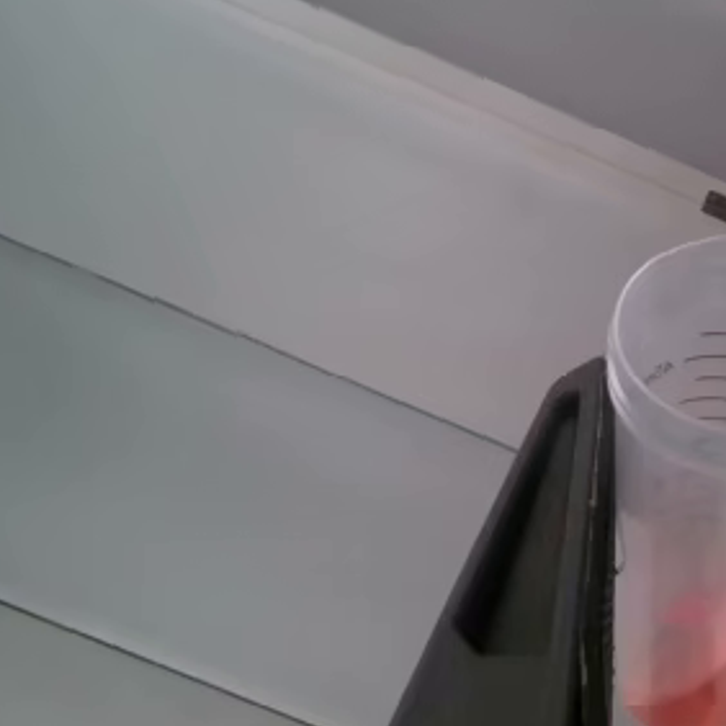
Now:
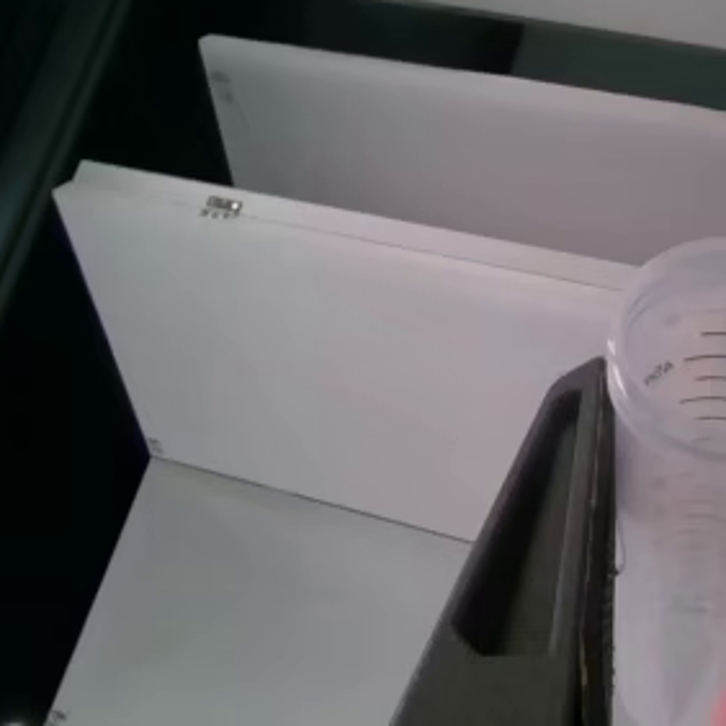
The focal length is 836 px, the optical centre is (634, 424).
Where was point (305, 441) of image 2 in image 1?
[129, 224]
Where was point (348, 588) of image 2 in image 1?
[165, 393]
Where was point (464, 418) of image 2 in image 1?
[318, 229]
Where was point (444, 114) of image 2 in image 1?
out of view
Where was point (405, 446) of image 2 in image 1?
[247, 250]
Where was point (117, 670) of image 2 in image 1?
out of view
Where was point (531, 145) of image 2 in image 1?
out of view
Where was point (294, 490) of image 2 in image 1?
[111, 278]
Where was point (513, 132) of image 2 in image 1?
out of view
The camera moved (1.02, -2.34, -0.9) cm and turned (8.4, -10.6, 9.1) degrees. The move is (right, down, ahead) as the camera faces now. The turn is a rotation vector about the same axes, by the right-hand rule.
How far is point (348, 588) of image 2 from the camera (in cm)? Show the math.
Same point in image 1: (165, 393)
Lens distortion: small
With the camera's turn undone = (165, 393) rotated by (-8.4, 10.6, -9.1) degrees = (357, 571)
Shift in y = 571 - 588 = -17 px
Pixels from centre = 571 - 424 = 147 px
Depth = (focal length · move down - pixels from centre · move ahead) / shift = (836 · (-2.34) - 147 · (-0.9)) / (-17) = (-1956.24 - (-132.3)) / (-17) = -1823.94 / (-17) = 107.3 cm
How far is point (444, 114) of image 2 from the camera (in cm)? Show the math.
Same point in image 1: out of view, so can't triangulate
Depth ≈ 103.8 cm
